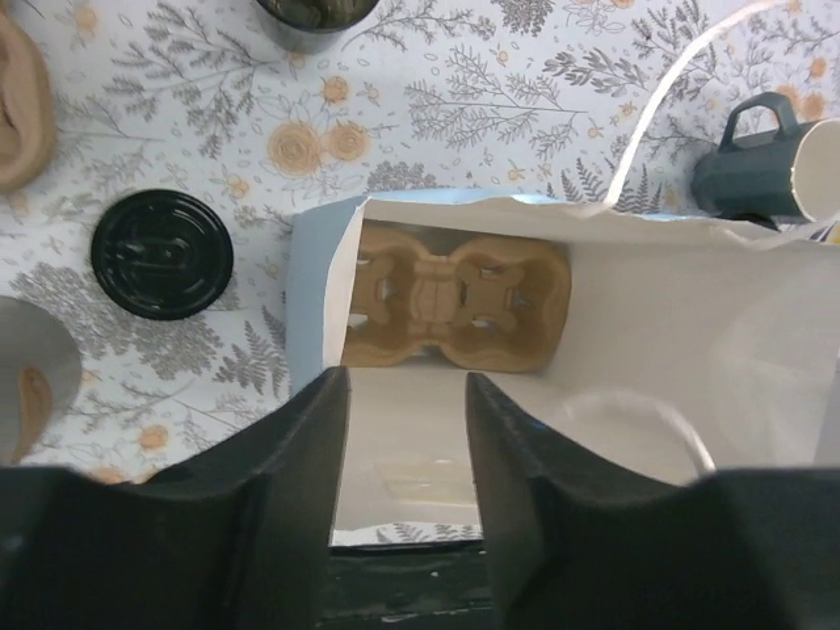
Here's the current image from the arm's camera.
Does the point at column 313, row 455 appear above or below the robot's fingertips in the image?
below
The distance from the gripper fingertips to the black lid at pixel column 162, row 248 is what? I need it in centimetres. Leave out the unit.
27.9
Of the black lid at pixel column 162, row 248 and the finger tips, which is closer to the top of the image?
the black lid at pixel column 162, row 248
